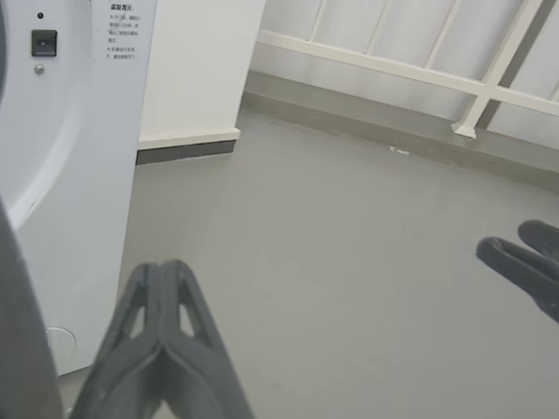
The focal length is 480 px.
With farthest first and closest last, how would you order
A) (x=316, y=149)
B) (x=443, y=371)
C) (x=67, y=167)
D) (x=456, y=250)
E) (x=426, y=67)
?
(x=426, y=67) > (x=316, y=149) > (x=456, y=250) > (x=443, y=371) > (x=67, y=167)

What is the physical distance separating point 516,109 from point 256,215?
4.051 feet

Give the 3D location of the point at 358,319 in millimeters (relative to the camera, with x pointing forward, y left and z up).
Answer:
(963, -148, -216)

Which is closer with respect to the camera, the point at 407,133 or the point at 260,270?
the point at 260,270

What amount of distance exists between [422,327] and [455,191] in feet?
2.40

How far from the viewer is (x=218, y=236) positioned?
105.9 cm

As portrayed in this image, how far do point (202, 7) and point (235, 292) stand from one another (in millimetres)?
668

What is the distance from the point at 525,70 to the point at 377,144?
545 mm

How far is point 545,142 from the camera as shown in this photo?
6.529 ft

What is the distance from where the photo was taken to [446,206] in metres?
1.52

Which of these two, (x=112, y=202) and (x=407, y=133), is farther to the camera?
(x=407, y=133)

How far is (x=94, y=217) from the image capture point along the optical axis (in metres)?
0.50

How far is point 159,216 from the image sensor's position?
3.474ft

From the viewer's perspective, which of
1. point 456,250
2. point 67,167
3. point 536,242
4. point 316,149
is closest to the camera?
point 536,242

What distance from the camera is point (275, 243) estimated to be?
1.10 metres

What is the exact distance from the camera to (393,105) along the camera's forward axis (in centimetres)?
202.8

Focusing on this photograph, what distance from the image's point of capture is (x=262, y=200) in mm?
1248

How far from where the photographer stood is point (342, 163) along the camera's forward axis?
158.6cm

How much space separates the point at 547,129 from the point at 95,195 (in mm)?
1893

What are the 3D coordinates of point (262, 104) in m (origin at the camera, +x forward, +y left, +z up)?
(1.763, 0.068, 0.371)

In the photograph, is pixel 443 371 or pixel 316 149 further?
pixel 316 149

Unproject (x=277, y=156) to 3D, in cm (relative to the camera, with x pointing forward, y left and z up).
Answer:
(150.1, 1.3, 15.8)

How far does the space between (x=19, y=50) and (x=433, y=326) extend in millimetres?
904
